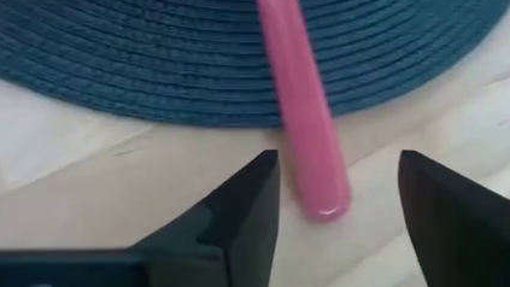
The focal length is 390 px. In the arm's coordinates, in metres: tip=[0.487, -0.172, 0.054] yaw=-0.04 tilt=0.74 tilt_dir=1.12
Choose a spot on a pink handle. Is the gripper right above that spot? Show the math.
Pink handle: at (320, 168)
Spot straight below the gripper: (300, 179)
Offset right in the picture ≈ 0.006 m
Offset up in the picture ≈ 0.004 m
Picture right, in the arm's axes = (cos(yaw), sin(yaw)) = (cos(-0.04), sin(-0.04)) = (0.999, -0.040)
Picture up, in the arm's axes = (-sin(yaw), cos(yaw)) = (0.040, 0.999)
Move = offset right × picture right + offset up × picture up = 0.006 × (0.999, -0.040) + 0.004 × (0.040, 0.999) = (0.006, 0.004) m
Goal = tip + move = (0.487, -0.172) + (0.006, 0.004) = (0.493, -0.168) m
Length of the move = √(0.006² + 0.004²) = 0.007 m
Lined up (within 0.02 m)? 0.007 < 0.02, so yes
